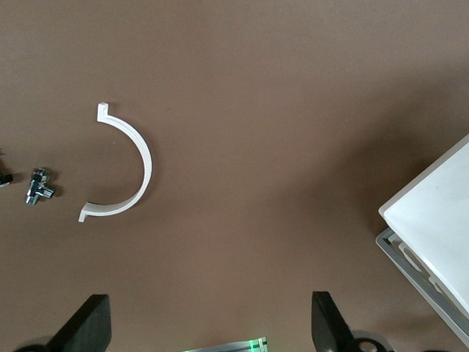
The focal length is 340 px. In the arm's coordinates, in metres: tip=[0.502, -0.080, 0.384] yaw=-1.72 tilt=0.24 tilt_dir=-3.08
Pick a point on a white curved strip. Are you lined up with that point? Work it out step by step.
White curved strip: at (146, 165)
Spot straight below the gripper: (214, 132)
Gap right in the picture ≈ -0.106 m
Gap up in the picture ≈ -0.044 m
Picture right, in the arm's axes = (cos(yaw), sin(yaw)) = (cos(-1.72), sin(-1.72)) = (-0.149, -0.989)
Picture up, in the arm's axes = (-sin(yaw), cos(yaw)) = (0.989, -0.149)
Move = gap right × picture right + gap up × picture up = -0.106 × (-0.149, -0.989) + (-0.044) × (0.989, -0.149) = (-0.028, 0.111) m
New position = tip + move = (0.502, -0.080) + (-0.028, 0.111) = (0.474, 0.031) m
Length of the move = √((-0.028)² + 0.111²) = 0.114 m
Lined up (within 0.02 m)? 0.114 ≥ 0.02, so no
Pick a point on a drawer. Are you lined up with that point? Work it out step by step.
Drawer: at (452, 220)
Spot straight below the gripper: (214, 132)
Gap right in the picture ≈ 0.298 m
Gap up in the picture ≈ -0.092 m
Picture right, in the arm's axes = (cos(yaw), sin(yaw)) = (cos(-1.72), sin(-1.72)) = (-0.149, -0.989)
Picture up, in the arm's axes = (-sin(yaw), cos(yaw)) = (0.989, -0.149)
Move = gap right × picture right + gap up × picture up = 0.298 × (-0.149, -0.989) + (-0.092) × (0.989, -0.149) = (-0.135, -0.281) m
New position = tip + move = (0.502, -0.080) + (-0.135, -0.281) = (0.367, -0.361) m
Length of the move = √((-0.135)² + (-0.281)²) = 0.312 m
Lined up (within 0.02 m)? 0.312 ≥ 0.02, so no
